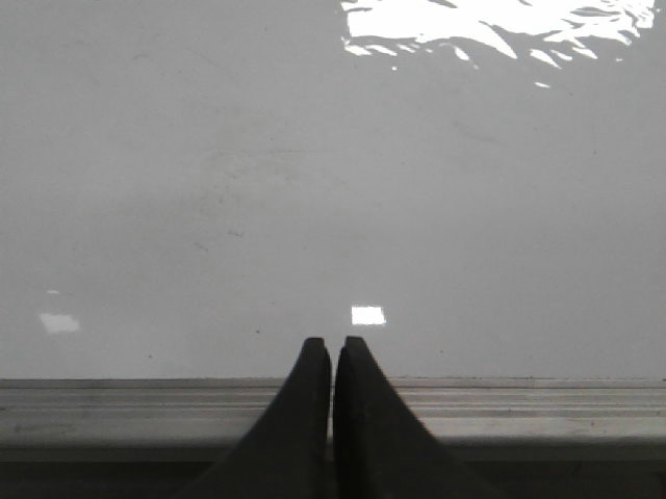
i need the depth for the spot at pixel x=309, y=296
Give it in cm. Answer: 17
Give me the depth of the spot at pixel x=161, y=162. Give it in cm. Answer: 18
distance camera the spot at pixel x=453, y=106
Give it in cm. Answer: 18
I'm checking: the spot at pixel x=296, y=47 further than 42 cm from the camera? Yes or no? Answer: no
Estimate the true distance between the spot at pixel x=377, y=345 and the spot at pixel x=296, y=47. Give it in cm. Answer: 11
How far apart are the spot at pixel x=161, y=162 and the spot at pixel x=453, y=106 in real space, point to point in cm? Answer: 10
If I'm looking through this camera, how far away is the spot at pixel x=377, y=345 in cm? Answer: 17
